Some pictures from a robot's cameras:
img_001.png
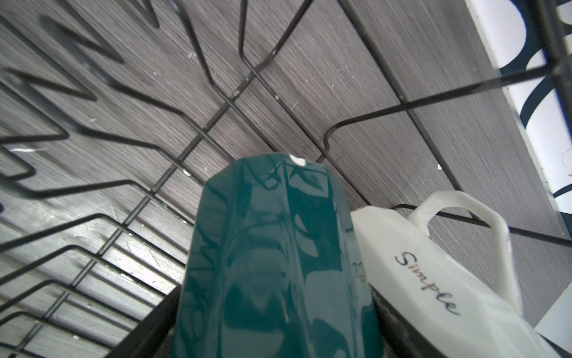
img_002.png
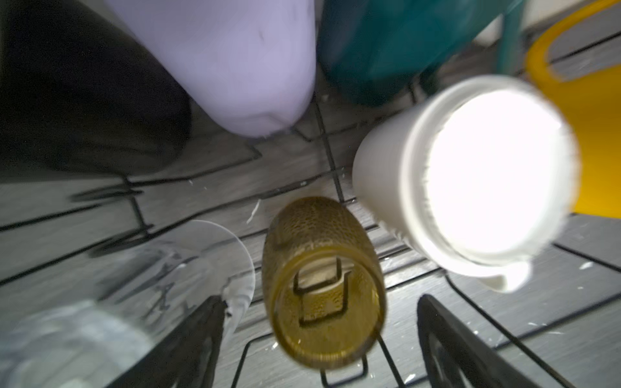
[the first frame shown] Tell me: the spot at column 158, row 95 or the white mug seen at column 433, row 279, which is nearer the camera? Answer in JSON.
{"value": "white mug seen at column 433, row 279"}
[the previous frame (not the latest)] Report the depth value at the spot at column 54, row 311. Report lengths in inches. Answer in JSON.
{"value_in": 5.9}
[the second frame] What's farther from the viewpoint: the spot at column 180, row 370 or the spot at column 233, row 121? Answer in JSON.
{"value": "spot at column 233, row 121"}
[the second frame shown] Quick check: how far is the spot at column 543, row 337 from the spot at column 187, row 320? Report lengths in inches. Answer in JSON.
{"value_in": 12.9}
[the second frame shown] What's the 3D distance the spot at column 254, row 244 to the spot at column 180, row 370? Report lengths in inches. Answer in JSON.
{"value_in": 4.7}
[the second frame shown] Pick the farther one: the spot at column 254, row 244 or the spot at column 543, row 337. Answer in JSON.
{"value": "spot at column 543, row 337"}
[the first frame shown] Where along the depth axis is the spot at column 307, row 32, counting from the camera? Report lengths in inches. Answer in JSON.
{"value_in": 6.2}
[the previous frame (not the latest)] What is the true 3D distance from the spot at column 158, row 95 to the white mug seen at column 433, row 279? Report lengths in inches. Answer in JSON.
{"value_in": 7.7}
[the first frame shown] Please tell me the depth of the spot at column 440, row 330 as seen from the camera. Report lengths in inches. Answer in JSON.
{"value_in": 3.4}
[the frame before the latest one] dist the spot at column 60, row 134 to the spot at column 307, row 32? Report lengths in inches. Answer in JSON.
{"value_in": 7.3}
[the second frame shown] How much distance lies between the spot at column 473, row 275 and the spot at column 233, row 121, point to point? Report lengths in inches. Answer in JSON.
{"value_in": 5.5}
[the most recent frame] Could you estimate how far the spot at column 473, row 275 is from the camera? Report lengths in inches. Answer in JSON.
{"value_in": 3.7}
